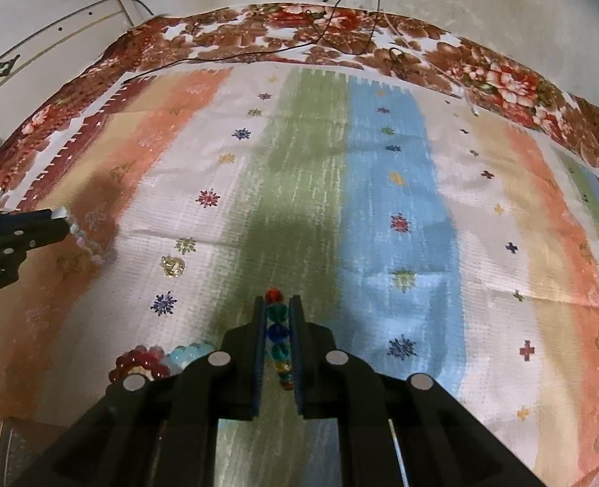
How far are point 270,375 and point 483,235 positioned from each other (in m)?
0.246

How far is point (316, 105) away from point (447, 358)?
359mm

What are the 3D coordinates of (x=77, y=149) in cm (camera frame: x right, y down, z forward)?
(-36.0, -15.4, 32.0)

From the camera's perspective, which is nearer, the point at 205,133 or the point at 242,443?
the point at 242,443

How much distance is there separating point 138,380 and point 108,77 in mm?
756

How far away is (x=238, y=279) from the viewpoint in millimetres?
214

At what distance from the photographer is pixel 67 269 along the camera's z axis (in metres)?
0.204

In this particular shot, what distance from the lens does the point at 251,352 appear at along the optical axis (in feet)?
0.271

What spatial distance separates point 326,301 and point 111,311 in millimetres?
181

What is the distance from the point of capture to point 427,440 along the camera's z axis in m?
0.047

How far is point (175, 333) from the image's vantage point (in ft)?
0.608

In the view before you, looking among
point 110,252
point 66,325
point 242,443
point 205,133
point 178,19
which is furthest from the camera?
point 178,19

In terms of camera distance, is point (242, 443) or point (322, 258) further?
point (322, 258)

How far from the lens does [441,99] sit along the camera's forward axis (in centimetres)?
42.7

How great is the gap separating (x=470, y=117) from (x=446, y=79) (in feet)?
0.590

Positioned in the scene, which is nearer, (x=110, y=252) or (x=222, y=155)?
(x=110, y=252)

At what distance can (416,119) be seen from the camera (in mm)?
369

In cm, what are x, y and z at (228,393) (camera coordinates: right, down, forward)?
(-2.0, 4.3, 6.8)

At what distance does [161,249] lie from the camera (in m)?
0.226

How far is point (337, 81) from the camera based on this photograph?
421 mm

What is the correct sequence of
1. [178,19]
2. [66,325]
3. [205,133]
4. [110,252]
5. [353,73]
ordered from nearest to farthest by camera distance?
[66,325] → [110,252] → [205,133] → [353,73] → [178,19]

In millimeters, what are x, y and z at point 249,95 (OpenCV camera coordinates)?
(-75, -233, 384)

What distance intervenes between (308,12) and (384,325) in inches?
34.24
